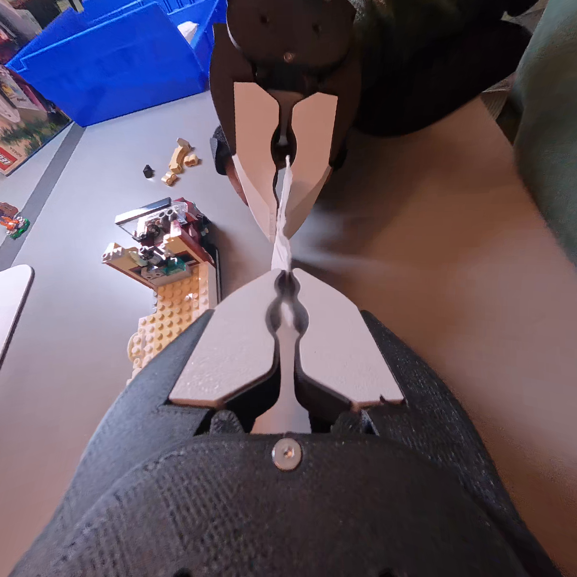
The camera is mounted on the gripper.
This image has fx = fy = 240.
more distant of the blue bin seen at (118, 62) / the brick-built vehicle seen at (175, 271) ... the blue bin
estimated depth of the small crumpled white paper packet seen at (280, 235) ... 15 cm
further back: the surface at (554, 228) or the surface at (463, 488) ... the surface at (554, 228)
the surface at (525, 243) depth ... 16 cm
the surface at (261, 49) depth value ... 14 cm
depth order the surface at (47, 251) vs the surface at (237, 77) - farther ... the surface at (47, 251)
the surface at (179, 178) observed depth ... 30 cm
